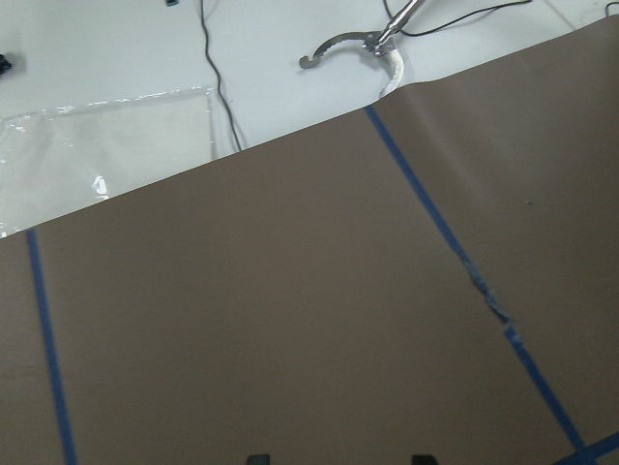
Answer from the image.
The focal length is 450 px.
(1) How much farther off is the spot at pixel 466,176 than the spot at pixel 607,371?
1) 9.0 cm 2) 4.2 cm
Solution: 1
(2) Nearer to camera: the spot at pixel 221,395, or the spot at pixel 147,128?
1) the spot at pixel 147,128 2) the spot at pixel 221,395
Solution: 2
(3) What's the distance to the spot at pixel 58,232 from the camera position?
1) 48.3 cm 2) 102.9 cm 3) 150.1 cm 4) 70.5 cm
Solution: 1
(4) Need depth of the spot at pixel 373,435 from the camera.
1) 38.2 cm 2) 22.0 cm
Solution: 1
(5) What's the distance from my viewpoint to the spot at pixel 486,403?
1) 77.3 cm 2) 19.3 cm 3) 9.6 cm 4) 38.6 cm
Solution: 4
